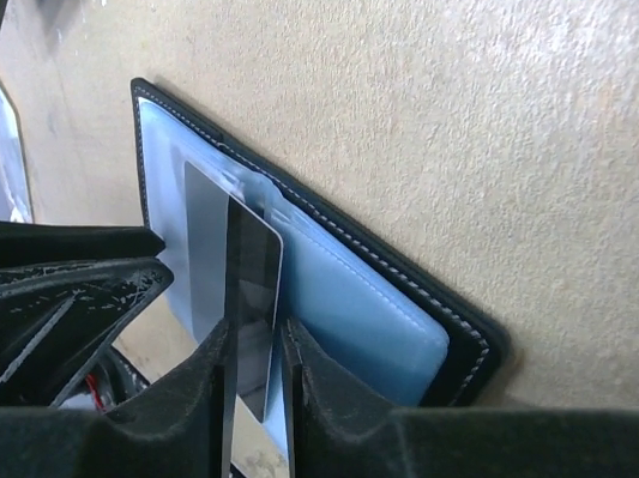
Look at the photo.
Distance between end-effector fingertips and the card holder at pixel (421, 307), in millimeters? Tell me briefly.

From the end effector fingertips to the card holder at pixel (421, 307) it is 58 mm.

